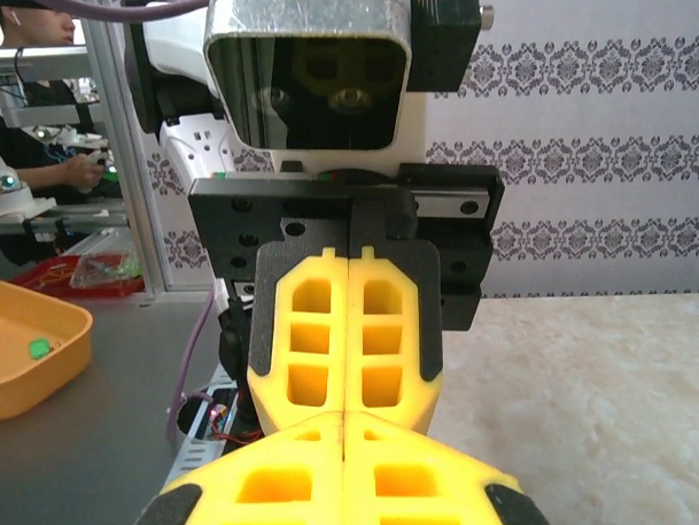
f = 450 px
lens-to-orange tray near (22, 340) distance: 25 in
the point at (397, 385) observed depth: 5 in
the point at (169, 246) z-depth: 30 in
depth at the point at (673, 472): 16 in
depth of the point at (466, 424): 19 in
deeper object, the point at (542, 510) vs the point at (520, 222): the point at (520, 222)
camera-to-point at (228, 316) distance: 17 in
